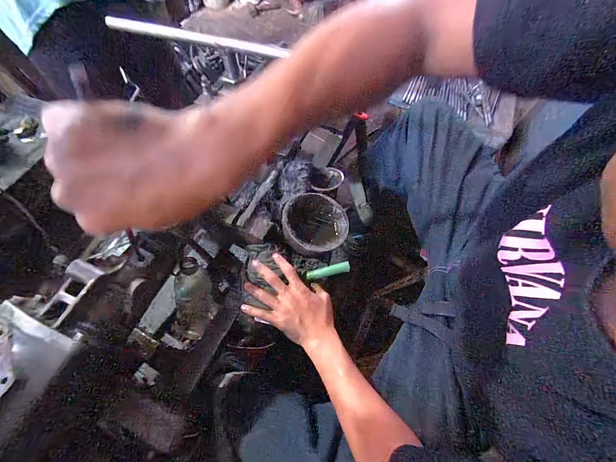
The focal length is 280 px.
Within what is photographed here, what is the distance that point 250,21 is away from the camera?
233.5cm

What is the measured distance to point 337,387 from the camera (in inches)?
15.60

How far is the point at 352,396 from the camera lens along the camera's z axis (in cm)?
38.5

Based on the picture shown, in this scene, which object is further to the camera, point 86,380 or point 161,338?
point 161,338

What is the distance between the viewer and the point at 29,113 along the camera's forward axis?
123.2 cm

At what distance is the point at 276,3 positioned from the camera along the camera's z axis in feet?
7.365

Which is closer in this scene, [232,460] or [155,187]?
[155,187]

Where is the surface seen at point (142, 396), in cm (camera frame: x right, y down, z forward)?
(-28.1, 28.2, 47.5)

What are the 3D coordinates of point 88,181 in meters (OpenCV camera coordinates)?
(-0.131, -0.030, 0.166)

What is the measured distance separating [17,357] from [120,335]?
0.197 meters

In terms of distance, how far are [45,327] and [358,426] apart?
403 millimetres

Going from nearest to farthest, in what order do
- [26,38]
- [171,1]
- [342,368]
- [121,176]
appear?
1. [121,176]
2. [342,368]
3. [26,38]
4. [171,1]

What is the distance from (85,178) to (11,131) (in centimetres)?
155.8

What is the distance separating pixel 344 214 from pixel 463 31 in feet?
1.159

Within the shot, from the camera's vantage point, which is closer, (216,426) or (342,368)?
(342,368)

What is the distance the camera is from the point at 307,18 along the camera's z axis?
1917 millimetres

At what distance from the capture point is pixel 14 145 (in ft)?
3.905

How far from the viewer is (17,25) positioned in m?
0.644

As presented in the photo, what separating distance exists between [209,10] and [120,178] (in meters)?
2.817

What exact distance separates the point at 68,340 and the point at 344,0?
2.805m

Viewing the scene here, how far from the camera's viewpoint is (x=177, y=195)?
0.187 m

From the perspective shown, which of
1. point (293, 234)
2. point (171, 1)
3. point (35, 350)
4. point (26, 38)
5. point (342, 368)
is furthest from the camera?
point (171, 1)

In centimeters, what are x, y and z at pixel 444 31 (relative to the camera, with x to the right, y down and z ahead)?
(11.7, -17.1, 24.0)
